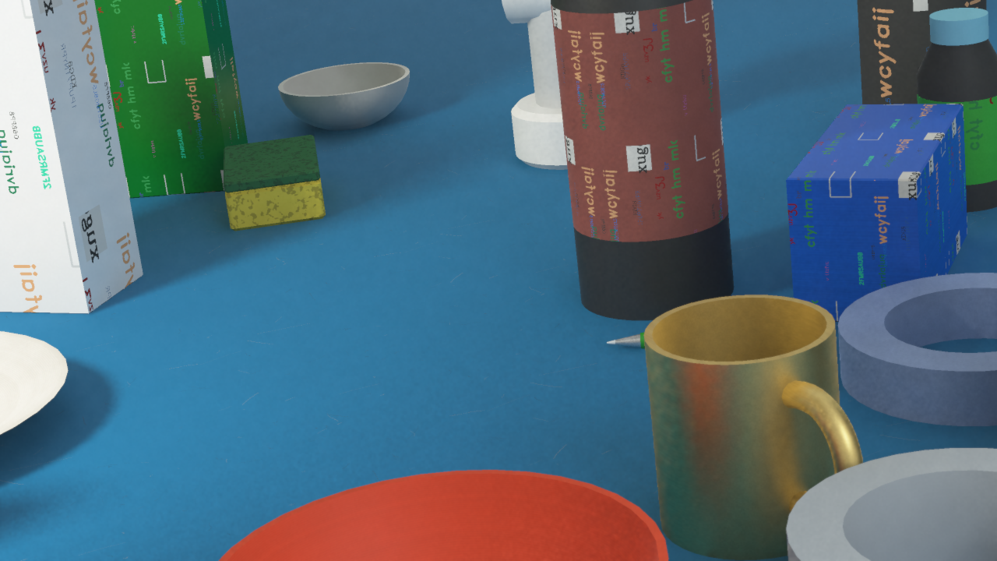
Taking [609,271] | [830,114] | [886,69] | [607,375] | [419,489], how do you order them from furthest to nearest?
1. [830,114]
2. [886,69]
3. [609,271]
4. [607,375]
5. [419,489]

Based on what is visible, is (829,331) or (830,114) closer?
(829,331)

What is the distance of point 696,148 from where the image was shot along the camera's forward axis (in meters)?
0.937

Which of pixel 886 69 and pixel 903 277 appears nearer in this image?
pixel 903 277

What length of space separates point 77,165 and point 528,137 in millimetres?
295

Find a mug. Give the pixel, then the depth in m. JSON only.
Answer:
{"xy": [743, 419], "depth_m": 0.701}

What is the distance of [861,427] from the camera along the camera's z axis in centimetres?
81.7

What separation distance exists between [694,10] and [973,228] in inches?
8.46

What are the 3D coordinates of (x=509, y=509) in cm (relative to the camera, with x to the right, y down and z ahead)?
(0.4, 8.0, 69.7)

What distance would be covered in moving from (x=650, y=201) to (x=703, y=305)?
188 mm

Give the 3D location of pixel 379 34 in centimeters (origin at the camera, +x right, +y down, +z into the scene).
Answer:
(-9.8, -20.2, 164.6)

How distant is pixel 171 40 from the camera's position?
122.2 cm

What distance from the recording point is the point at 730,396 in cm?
69.9

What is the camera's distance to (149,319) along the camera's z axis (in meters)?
1.039

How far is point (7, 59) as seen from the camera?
1.017 meters

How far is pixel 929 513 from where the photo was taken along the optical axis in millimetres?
666

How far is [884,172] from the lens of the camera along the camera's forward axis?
90.5 cm

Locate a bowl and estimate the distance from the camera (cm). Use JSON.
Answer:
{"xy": [347, 104], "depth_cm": 133.3}

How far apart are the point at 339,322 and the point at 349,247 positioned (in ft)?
0.395
